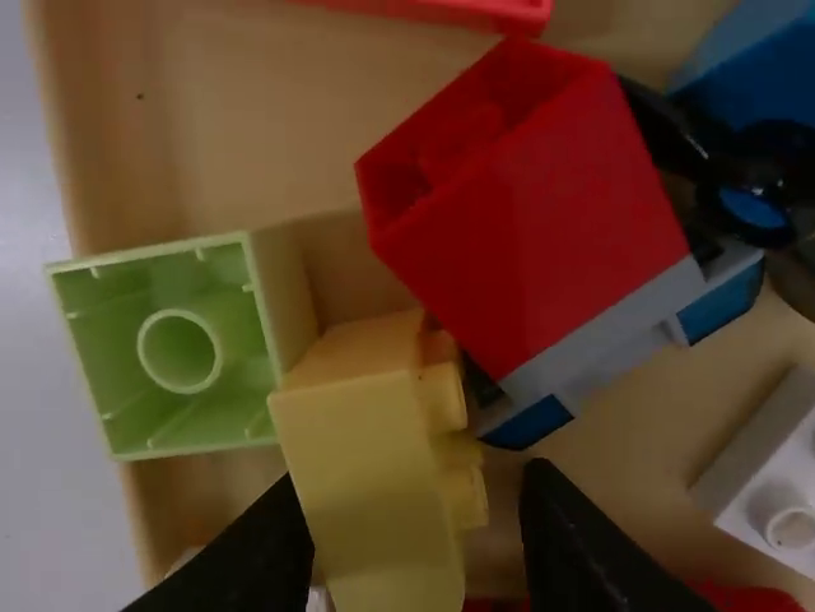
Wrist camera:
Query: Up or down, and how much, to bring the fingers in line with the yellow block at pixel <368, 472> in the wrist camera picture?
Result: 0.024 metres up.
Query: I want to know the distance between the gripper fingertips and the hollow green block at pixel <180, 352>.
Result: 0.050 metres.
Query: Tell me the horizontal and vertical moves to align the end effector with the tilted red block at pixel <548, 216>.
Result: 0.015 metres to the right; 0.057 metres up.
